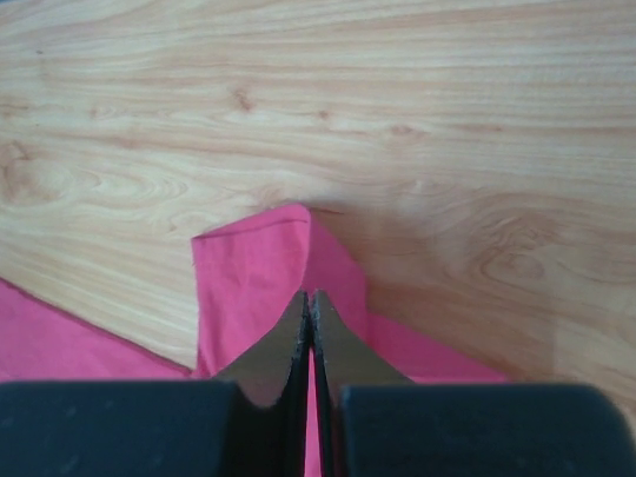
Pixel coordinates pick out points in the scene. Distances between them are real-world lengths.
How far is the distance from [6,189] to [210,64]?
26.9 cm

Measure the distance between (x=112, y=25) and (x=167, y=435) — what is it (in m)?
0.372

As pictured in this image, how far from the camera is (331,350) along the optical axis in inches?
3.82

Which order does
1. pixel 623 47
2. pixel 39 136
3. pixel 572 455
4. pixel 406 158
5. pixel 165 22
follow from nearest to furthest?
pixel 572 455 < pixel 623 47 < pixel 406 158 < pixel 165 22 < pixel 39 136

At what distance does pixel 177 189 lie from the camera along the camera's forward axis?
0.293 meters

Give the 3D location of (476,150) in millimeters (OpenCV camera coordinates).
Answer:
(68, -38, 195)

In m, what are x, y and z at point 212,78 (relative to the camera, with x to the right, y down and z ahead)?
(-0.064, -0.097, 0.277)

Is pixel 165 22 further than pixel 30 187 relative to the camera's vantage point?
No

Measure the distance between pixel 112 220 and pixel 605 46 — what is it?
0.309 metres

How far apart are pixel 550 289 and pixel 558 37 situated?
0.099m

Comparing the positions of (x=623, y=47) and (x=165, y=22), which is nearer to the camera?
(x=623, y=47)

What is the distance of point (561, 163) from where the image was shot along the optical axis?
0.178m

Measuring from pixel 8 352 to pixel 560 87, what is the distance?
0.474 metres

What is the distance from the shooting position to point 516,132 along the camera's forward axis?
18.7 centimetres

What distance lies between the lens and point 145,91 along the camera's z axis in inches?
12.24

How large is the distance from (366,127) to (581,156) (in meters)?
0.094

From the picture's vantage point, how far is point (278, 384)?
7.8cm

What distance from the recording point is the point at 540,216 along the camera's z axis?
0.598 ft

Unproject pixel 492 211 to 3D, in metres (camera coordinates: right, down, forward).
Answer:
(0.073, -0.011, 0.192)

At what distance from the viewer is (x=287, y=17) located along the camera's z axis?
0.812 ft

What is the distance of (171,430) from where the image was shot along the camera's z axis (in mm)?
31

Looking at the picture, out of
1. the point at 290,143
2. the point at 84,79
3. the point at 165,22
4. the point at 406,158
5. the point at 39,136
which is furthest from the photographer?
the point at 39,136

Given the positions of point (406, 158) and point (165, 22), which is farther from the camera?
point (165, 22)
